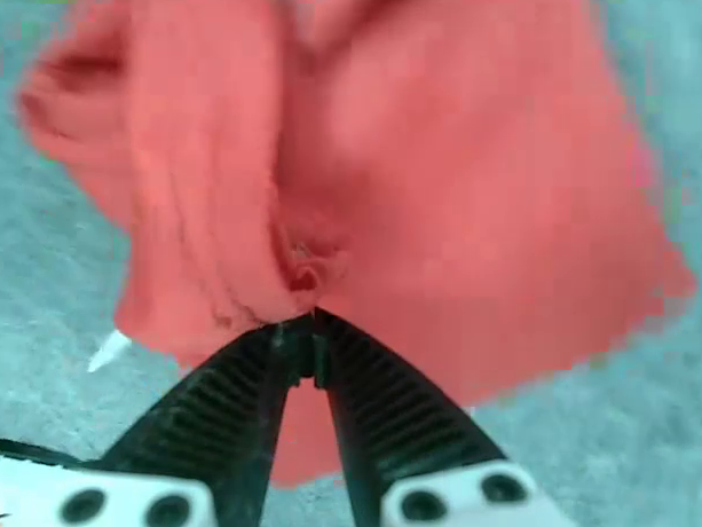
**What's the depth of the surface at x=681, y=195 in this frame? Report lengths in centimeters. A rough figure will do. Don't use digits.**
Fourteen centimetres

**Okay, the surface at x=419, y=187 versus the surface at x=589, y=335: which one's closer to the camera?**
The surface at x=419, y=187

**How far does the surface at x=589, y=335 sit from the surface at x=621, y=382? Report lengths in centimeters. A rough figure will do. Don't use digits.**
Three centimetres

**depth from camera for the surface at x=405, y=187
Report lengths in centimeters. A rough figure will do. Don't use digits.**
Fourteen centimetres

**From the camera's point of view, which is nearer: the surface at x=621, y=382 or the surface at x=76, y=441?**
The surface at x=621, y=382

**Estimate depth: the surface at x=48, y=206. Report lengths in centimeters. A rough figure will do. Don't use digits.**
Seventeen centimetres

